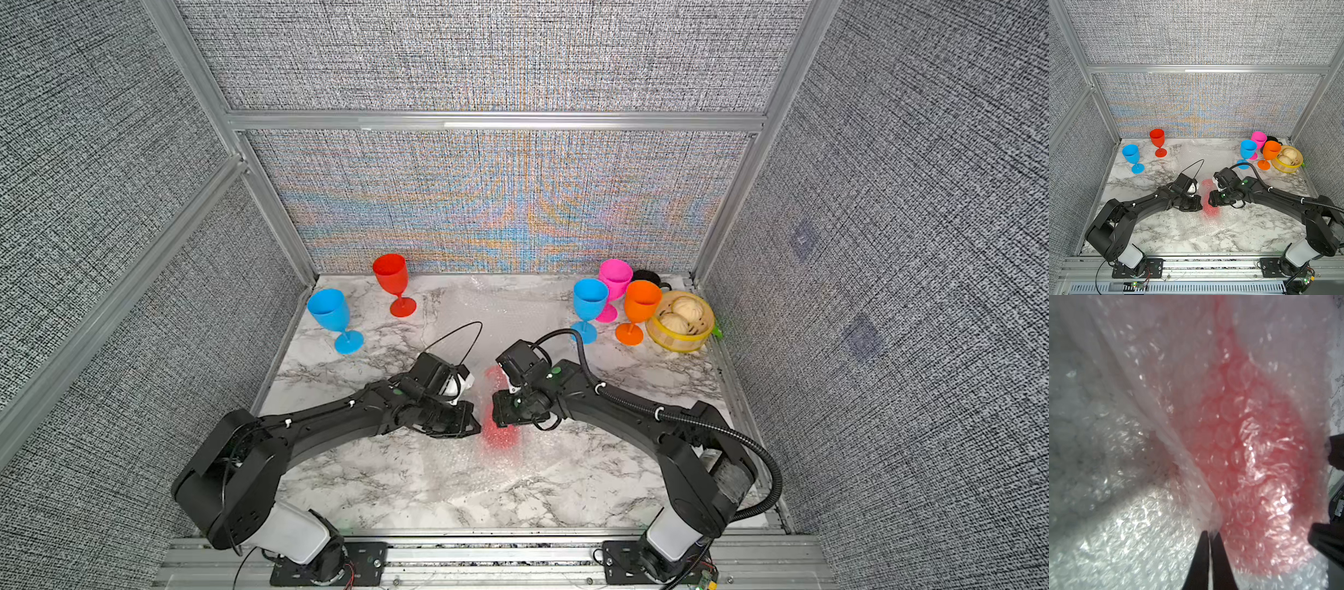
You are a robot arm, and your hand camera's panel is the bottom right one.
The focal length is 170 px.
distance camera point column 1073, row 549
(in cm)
It's 10.2cm away.
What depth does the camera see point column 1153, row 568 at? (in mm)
Looks like 133mm.
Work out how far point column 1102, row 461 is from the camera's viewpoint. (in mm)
Its depth is about 103mm.
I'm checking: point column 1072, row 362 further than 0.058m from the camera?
yes
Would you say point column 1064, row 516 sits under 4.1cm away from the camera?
no
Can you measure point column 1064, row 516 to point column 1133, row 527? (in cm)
4.0cm
